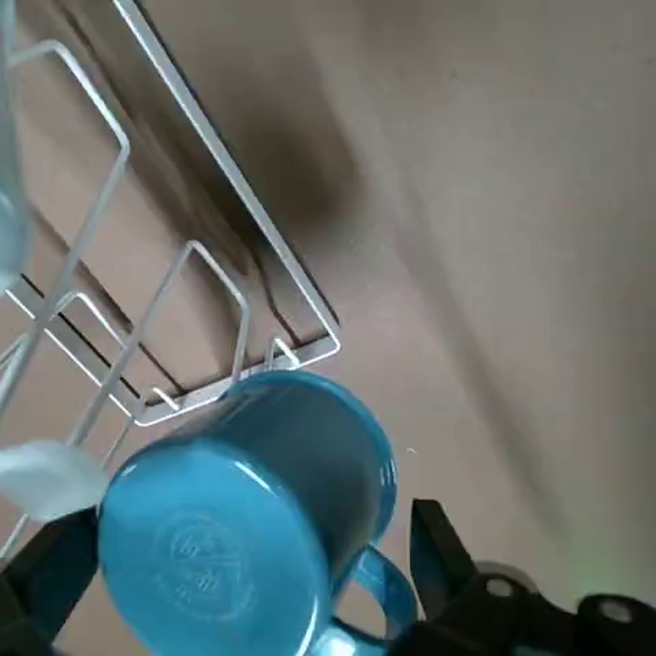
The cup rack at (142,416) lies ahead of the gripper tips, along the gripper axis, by 6 in.
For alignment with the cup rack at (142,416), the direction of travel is left.
